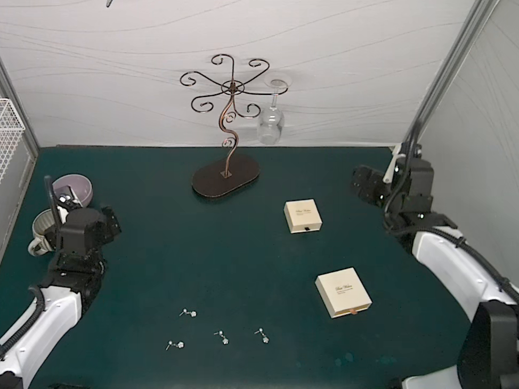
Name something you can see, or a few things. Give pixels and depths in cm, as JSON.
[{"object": "bronze scroll stand rod", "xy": [235, 144], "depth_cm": 107.3}, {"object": "dark oval stand base", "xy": [216, 178], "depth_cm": 114.3}, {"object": "clear wine glass", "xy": [272, 120], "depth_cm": 98.3}]
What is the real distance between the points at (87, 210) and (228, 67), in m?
0.53
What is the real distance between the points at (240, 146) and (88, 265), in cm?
55.7
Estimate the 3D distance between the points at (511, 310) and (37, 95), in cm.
112.7
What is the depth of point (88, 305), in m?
0.64
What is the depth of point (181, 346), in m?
0.85
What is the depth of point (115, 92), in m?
1.09
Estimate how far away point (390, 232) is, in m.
0.66
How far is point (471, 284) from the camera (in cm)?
50.5
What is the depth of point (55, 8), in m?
0.93
